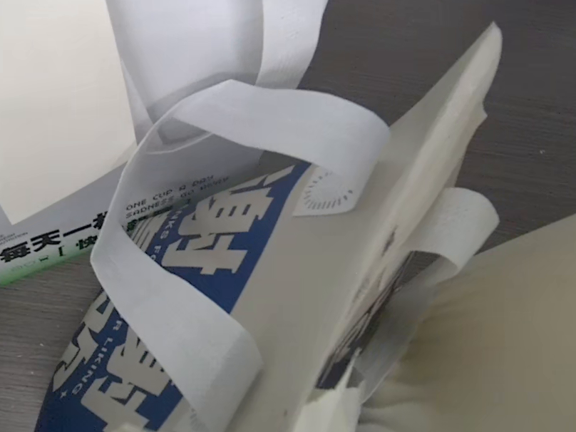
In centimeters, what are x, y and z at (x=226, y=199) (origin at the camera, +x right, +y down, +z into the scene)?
(-3.0, -0.7, 23.3)

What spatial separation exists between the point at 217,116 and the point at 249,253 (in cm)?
5.5

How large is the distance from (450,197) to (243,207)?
7.6cm

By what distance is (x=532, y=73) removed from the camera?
57.3 cm

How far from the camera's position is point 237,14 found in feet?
0.629

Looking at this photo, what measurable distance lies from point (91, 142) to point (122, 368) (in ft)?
0.351

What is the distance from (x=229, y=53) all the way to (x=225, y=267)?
0.083m

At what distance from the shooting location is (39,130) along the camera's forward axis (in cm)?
16.6

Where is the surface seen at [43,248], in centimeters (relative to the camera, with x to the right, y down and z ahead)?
(-15.2, 2.0, 27.5)

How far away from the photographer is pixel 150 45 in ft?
0.591

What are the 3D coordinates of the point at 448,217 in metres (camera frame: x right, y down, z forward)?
(0.047, 0.000, 0.181)

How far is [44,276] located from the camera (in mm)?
323

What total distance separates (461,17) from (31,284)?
1.579 ft

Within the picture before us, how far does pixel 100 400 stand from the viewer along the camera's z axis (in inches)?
8.92

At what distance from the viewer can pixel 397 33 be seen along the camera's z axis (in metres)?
0.528

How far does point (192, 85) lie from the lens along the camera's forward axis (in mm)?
204

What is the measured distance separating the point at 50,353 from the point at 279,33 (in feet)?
0.838

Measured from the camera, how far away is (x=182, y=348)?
0.148 metres
